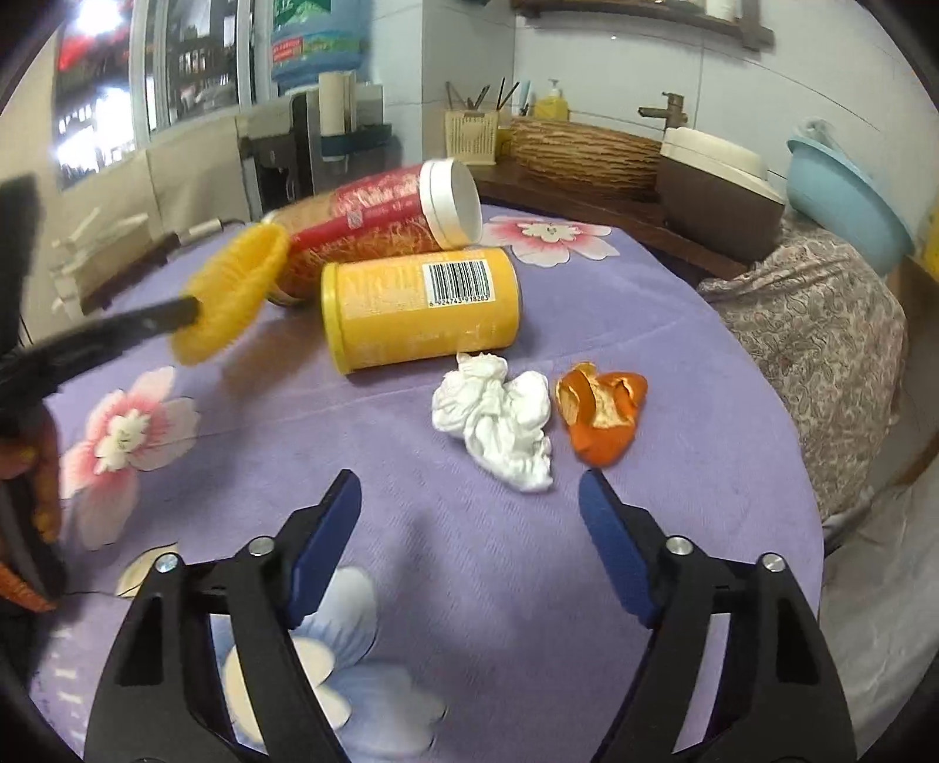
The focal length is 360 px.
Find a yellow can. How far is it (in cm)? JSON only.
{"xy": [423, 306], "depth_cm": 19.1}
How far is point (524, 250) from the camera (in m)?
0.33
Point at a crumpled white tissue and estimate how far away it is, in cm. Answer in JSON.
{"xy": [499, 423], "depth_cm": 16.3}
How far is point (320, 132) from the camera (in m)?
0.67
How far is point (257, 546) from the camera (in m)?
0.07
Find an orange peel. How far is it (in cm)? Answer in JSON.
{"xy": [605, 411], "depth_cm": 18.3}
